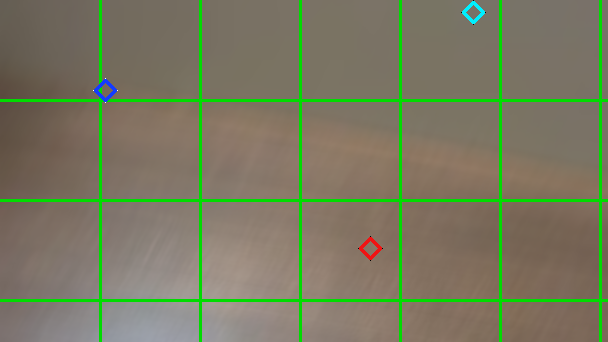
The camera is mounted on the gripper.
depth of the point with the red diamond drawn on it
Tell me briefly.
I'd estimate 16.6 inches.
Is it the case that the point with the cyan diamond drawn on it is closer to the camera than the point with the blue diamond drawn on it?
Yes
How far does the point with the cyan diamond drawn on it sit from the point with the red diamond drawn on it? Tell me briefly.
~7.4 inches
